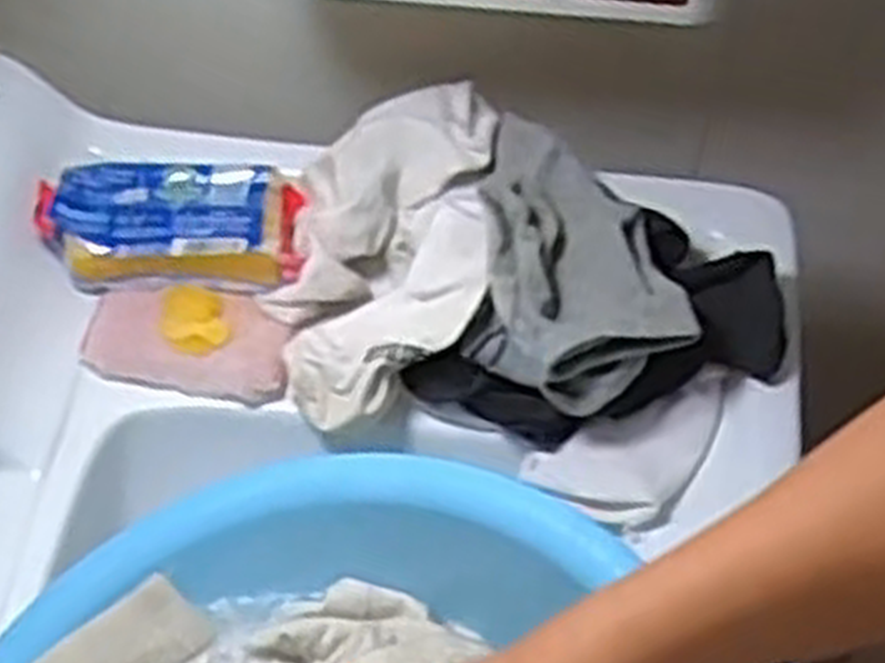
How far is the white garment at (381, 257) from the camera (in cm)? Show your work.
Edge pixels: (443, 84), (335, 431)
True span: about 19.8 cm
Apparent span = sqrt((443 - 335)^2 + (431 - 84)^2) = 363 px
Focal length: about 1330 px
Depth = focal length * true span / apparent span = 1330 * 19.8 / 363 = 72.5 cm
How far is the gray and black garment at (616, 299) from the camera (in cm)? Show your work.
Edge pixels: (485, 197), (786, 316)
True span: about 16.6 cm
Apparent span = sqrt((786 - 485)^2 + (316 - 197)^2) = 324 px
Depth = focal length * true span / apparent span = 1330 * 16.6 / 324 = 68.1 cm
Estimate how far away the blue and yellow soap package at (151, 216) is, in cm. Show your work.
Edge pixels: (32, 220), (297, 220)
True span: about 14.6 cm
Apparent span = 297 - 32 = 265 px
Depth = focal length * true span / apparent span = 1330 * 14.6 / 265 = 73.3 cm
